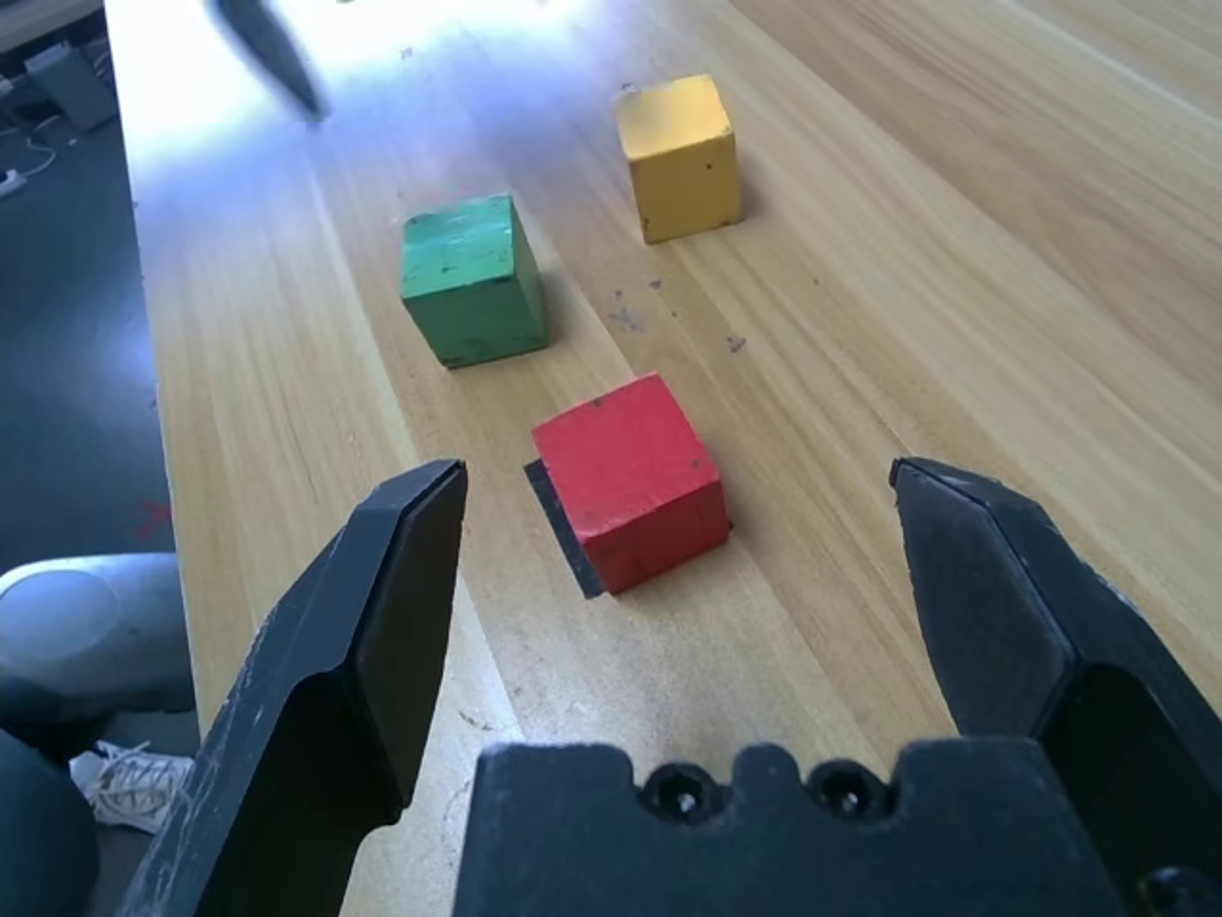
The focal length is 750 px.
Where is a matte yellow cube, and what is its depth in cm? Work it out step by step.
Pixel: (676, 134)
Endpoints: (665, 85), (699, 230)
Apparent span = sqrt((699 - 665)^2 + (230 - 85)^2) = 149 px
Physical span: about 5.6 cm
Distance = focal length * physical span / apparent span = 750 * 5.6 / 149 = 28.2 cm
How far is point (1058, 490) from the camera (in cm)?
21.6
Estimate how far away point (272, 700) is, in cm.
7.5
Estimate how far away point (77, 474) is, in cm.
145.1
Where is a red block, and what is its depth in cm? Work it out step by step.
Pixel: (634, 476)
Endpoints: (595, 397), (675, 562)
Apparent span = sqrt((675 - 595)^2 + (562 - 397)^2) = 183 px
Physical span: about 5.4 cm
Distance = focal length * physical span / apparent span = 750 * 5.4 / 183 = 22.1 cm
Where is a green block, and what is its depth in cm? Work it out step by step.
Pixel: (472, 287)
Endpoints: (451, 209), (489, 359)
Apparent span = sqrt((489 - 451)^2 + (359 - 209)^2) = 155 px
Physical span: about 5.6 cm
Distance = focal length * physical span / apparent span = 750 * 5.6 / 155 = 27.1 cm
